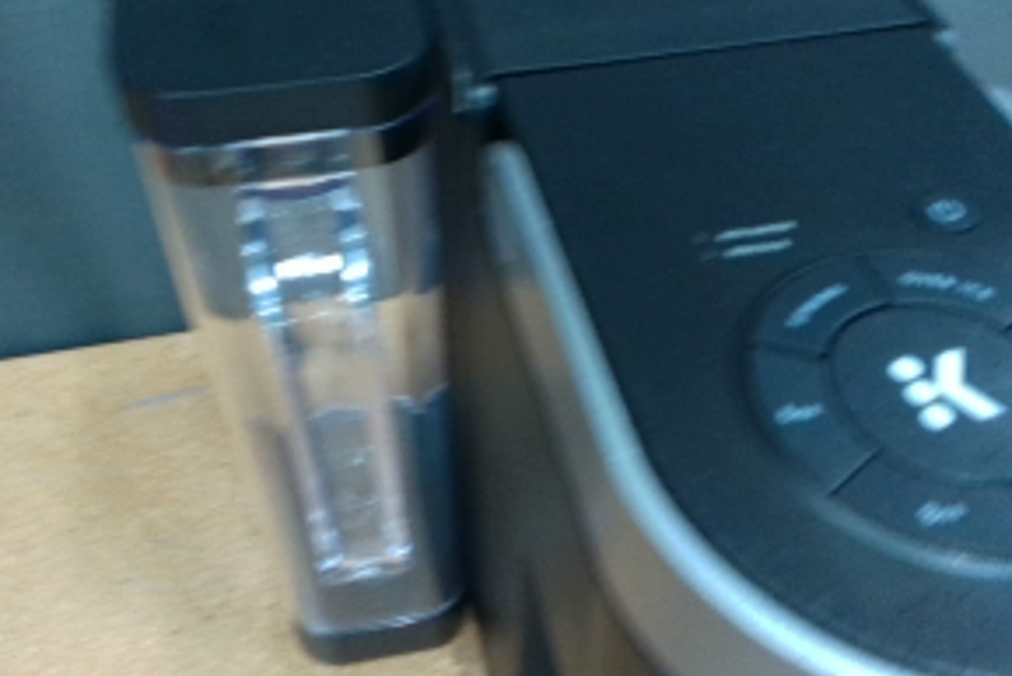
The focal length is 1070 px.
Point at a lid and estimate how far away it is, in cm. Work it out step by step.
Location: (271, 19)
Edges: (117, 17), (418, 17)
Size in the image = 418 − 117 = 301 px
Physical size ≈ 7.4 cm
Depth = focal length × physical size ÷ size in the image = 1070 × 7.4 ÷ 301 = 26.3 cm
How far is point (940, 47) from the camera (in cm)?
25.4
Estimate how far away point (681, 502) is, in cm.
16.8
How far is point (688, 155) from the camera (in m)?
0.23
